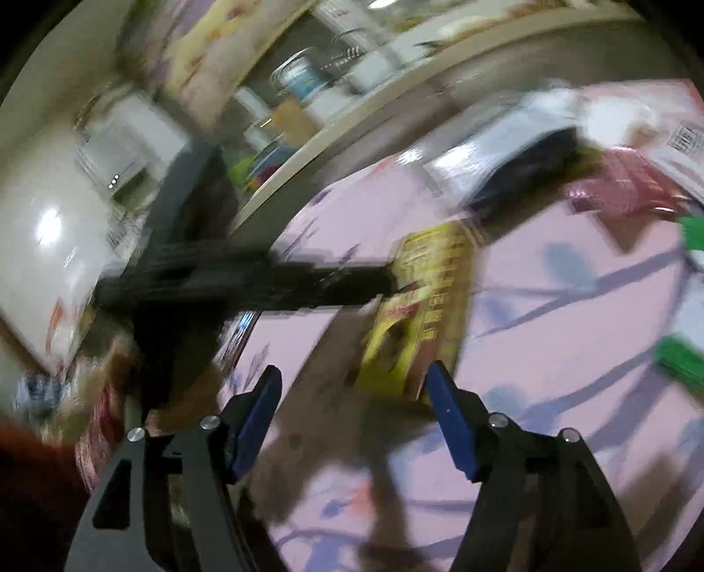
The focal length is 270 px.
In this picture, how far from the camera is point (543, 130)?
10.3 cm

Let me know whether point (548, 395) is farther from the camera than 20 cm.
no

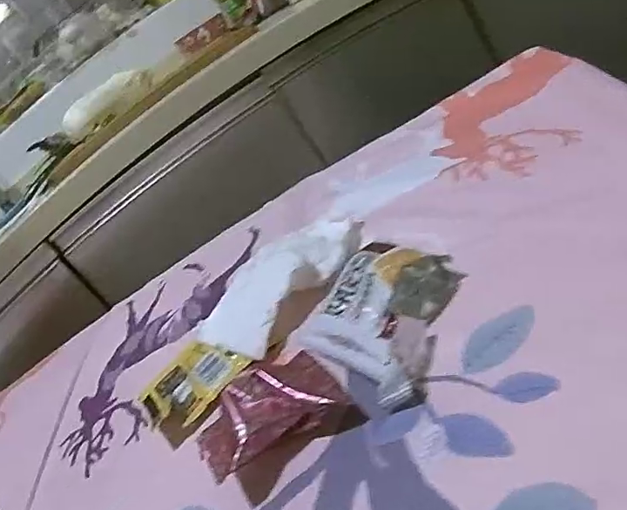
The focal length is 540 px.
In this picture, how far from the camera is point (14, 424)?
48.7 cm

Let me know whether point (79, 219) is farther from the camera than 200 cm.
no

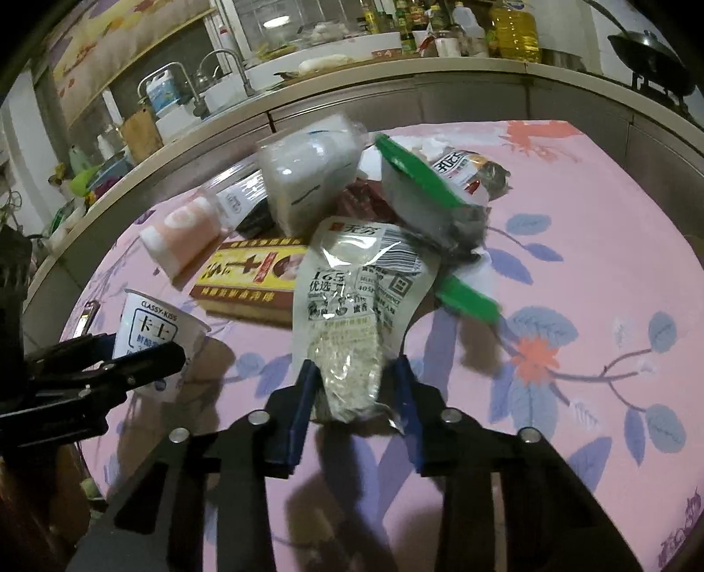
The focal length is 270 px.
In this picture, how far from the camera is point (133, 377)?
9.8 cm

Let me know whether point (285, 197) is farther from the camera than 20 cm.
no

